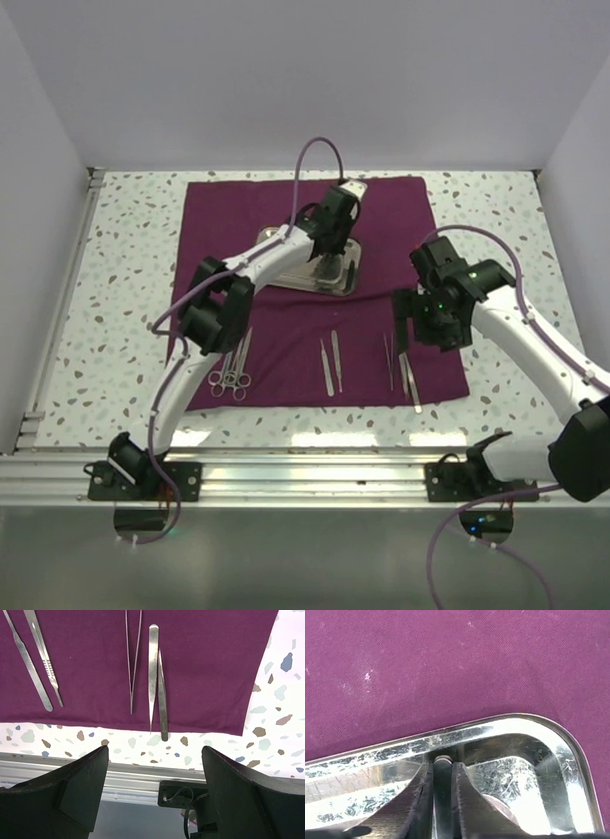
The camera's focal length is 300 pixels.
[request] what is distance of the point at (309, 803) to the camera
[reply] around 157 mm
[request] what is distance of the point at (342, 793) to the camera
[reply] around 155 mm
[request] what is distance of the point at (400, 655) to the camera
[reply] around 150 mm
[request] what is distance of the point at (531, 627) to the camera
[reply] around 145 mm
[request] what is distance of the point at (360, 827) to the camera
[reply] around 75 mm
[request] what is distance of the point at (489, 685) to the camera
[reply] around 148 mm
